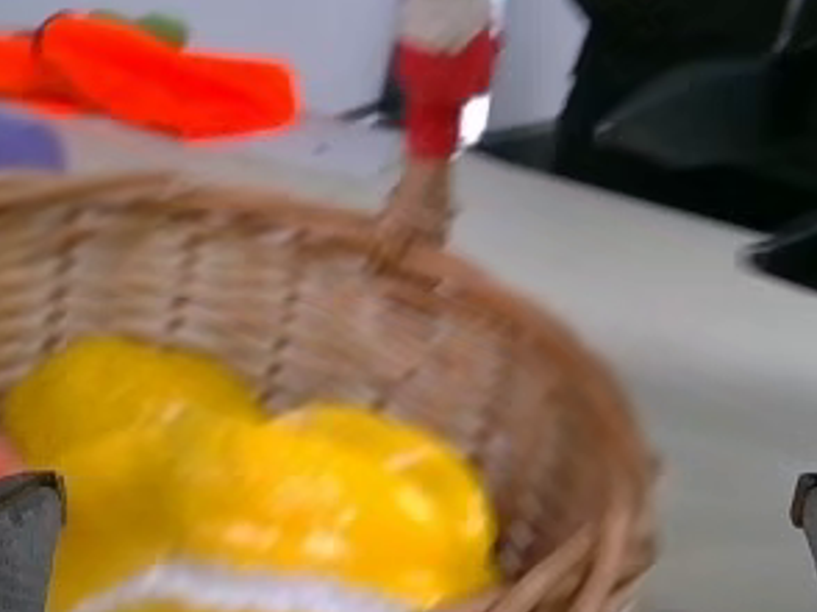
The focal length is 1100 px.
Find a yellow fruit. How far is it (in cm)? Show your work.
Pixel: (101, 388)
Endpoints: (3, 419), (224, 365)
Apparent size = √((224 - 3)² + (419 - 365)²) = 228 px
Physical size ≈ 6.1 cm
Depth = focal length × physical size / apparent size = 1100 × 6.1 / 228 = 29.4 cm
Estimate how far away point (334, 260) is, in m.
0.30
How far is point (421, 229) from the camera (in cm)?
28.7
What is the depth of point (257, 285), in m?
0.31
